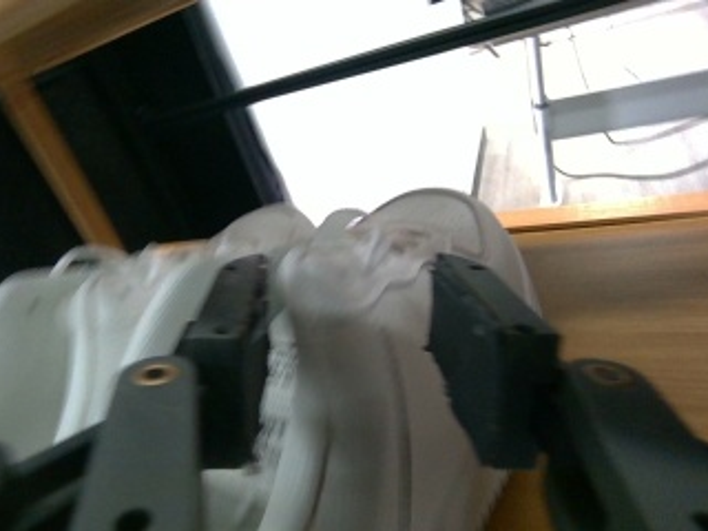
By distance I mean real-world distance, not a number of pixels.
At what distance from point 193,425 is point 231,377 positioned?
0.015m

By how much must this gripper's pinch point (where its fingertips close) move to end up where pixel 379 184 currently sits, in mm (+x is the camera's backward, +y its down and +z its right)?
(-1861, -337, 100)

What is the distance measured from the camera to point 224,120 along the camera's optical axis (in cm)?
156.7

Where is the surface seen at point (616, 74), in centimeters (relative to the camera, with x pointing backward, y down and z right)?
(-161.3, -61.2, 83.2)

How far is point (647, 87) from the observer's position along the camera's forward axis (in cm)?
152.8

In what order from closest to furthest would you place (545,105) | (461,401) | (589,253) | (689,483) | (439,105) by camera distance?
1. (689,483)
2. (461,401)
3. (589,253)
4. (545,105)
5. (439,105)

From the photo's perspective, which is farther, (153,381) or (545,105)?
(545,105)

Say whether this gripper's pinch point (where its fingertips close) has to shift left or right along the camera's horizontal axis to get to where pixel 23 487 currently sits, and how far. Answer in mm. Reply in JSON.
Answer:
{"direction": "left", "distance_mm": 39}

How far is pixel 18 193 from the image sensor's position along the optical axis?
3.715 ft

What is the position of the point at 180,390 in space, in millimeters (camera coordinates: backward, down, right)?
(-65, 17, -24)

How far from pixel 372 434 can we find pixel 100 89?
5.062 feet

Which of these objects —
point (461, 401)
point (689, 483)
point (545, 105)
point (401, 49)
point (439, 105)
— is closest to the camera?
point (689, 483)

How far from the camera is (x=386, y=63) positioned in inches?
41.47

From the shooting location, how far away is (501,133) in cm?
243.0

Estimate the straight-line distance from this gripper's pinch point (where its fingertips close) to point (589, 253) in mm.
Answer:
195

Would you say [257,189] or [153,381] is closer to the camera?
[153,381]

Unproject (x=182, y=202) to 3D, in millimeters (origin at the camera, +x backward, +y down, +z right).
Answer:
(-1626, -221, -599)

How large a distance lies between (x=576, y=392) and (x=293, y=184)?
1998 mm

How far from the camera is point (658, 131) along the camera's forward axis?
2032 millimetres

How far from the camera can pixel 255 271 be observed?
0.103m

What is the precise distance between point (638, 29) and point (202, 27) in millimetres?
1507

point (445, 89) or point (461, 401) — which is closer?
point (461, 401)

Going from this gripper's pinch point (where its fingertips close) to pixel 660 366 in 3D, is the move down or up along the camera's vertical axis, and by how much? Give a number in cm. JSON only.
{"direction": "down", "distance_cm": 3.1}

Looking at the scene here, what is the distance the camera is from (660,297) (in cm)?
22.5

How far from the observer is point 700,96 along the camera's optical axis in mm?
1502

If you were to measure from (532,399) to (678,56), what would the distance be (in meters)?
1.911

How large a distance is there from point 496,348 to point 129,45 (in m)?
1.650
